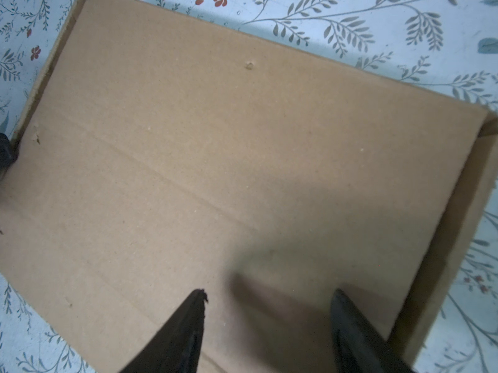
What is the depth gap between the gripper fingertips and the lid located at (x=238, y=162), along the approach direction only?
0.046 m
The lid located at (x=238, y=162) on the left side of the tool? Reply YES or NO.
YES
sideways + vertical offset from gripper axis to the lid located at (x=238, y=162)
left: 0.014 m and up: 0.044 m
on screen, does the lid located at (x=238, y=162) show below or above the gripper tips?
above
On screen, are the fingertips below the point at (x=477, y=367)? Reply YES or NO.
NO
